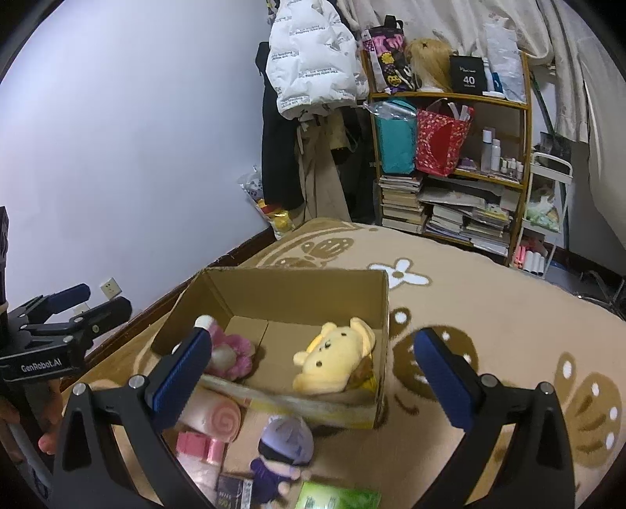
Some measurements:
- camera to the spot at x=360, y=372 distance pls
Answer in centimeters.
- About 24.0 centimeters
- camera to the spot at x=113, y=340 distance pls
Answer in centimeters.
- About 85.6 centimeters
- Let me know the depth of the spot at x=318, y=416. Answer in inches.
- About 7.6 inches
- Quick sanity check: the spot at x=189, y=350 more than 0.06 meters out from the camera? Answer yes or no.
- Yes
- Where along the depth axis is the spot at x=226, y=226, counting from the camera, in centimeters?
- About 122.3 centimeters
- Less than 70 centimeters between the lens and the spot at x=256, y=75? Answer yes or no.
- No
